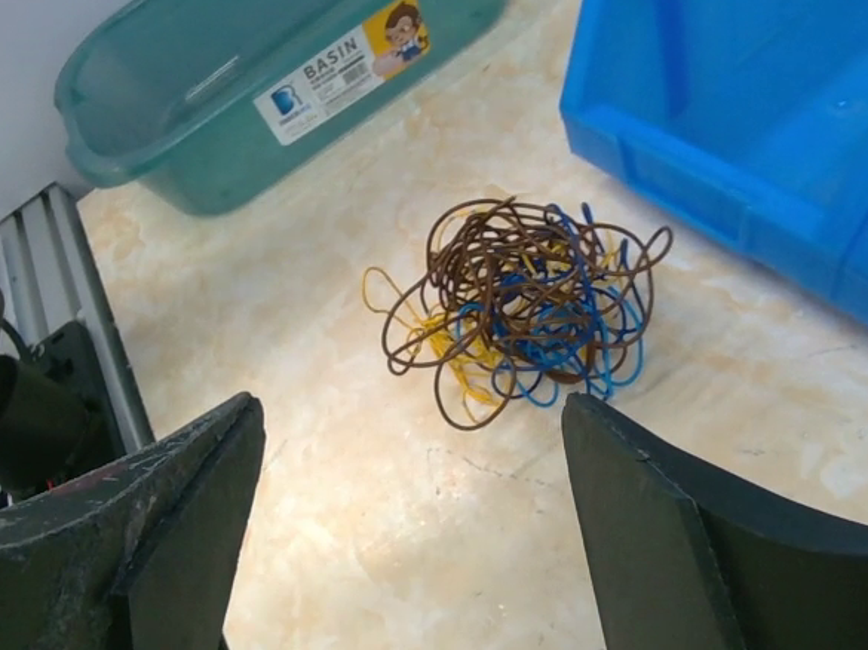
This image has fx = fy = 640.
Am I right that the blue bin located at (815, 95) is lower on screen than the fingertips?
no
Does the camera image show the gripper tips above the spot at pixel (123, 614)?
yes
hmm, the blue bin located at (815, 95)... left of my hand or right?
right
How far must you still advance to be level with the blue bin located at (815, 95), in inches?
8.7
